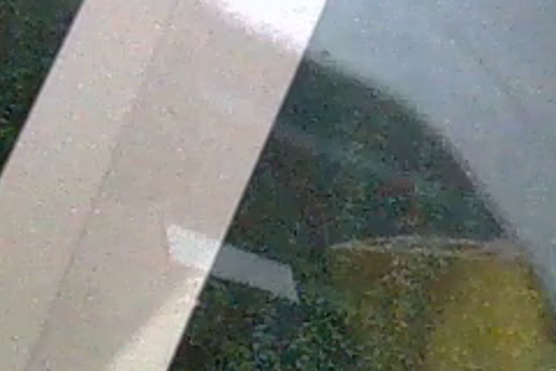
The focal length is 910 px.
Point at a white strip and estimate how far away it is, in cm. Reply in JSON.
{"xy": [61, 318], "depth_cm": 9.9}
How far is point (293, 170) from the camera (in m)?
0.108
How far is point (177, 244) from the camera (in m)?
0.103
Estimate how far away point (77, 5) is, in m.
0.100
